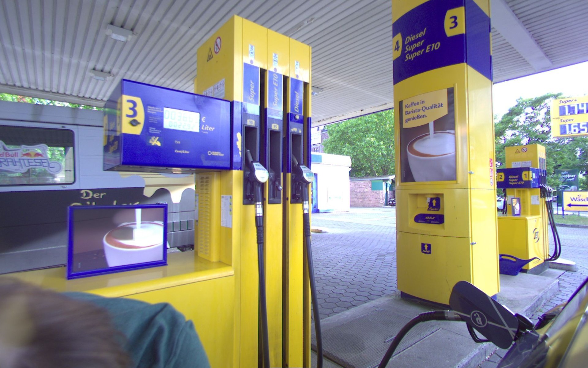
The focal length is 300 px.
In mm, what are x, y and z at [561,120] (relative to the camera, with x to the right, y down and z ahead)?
(14756, -3137, 16505)

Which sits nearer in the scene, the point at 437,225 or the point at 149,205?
the point at 149,205

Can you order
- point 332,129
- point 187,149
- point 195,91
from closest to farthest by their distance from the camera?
point 187,149 < point 195,91 < point 332,129

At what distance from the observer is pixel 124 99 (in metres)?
1.31

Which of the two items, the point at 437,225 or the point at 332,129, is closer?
the point at 437,225

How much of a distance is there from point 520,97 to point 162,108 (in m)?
28.7

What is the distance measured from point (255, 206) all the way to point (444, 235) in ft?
39.9

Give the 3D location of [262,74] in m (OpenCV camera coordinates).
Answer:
(-0.13, -0.49, 1.46)

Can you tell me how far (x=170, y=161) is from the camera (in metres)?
1.44

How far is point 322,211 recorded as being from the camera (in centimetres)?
2353

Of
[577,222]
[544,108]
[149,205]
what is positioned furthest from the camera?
[544,108]

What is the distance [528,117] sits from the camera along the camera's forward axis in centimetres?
2415

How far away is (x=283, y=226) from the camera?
34.2ft

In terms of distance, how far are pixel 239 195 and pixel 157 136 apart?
2103 cm

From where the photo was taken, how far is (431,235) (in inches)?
423

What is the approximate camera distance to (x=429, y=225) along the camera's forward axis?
49.1 ft

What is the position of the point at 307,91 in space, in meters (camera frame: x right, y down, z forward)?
(0.11, -0.55, 1.97)

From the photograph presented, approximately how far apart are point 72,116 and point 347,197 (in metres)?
22.7

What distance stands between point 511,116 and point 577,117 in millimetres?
6718

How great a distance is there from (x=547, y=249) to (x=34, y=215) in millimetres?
11340

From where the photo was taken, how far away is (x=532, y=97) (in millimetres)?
22825

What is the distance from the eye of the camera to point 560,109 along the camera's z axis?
16.5 m

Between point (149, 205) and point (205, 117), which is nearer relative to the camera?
point (205, 117)
